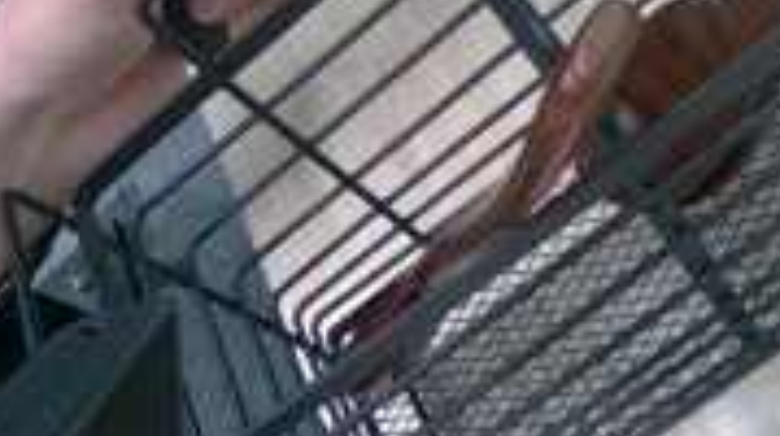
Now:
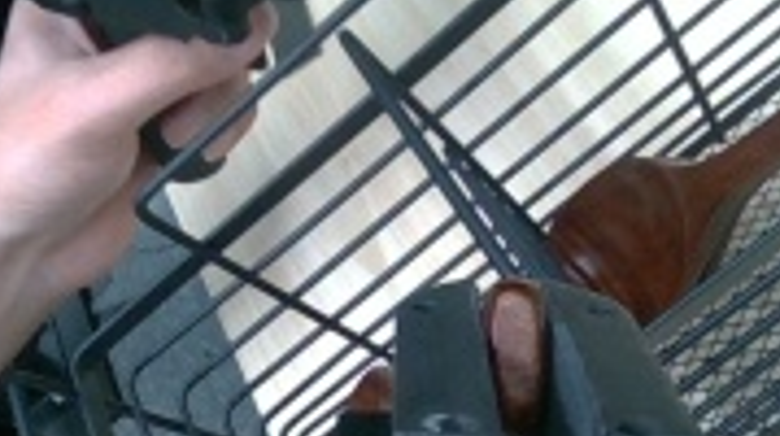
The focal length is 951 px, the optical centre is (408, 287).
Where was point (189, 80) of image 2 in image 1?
out of view
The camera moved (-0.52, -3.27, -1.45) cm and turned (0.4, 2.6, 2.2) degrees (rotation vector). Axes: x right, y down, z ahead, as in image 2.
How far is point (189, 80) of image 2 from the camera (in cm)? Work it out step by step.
Same point in image 1: out of view, so can't triangulate
Depth ≈ 25.6 cm
